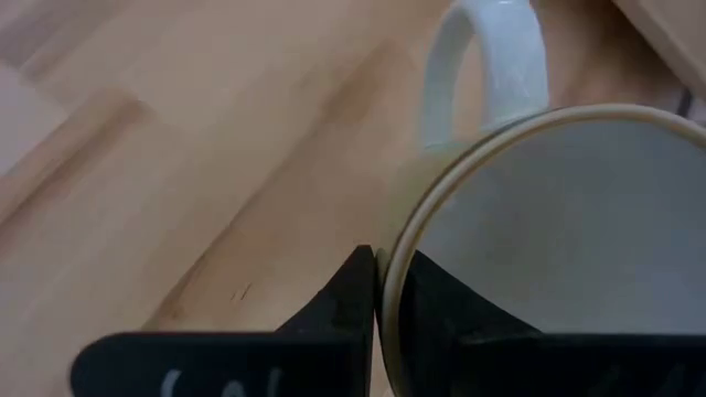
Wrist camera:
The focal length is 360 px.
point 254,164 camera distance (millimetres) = 206
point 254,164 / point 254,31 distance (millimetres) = 80
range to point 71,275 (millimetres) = 173
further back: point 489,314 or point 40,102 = point 40,102
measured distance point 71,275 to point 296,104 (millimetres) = 147
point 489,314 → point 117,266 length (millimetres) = 186
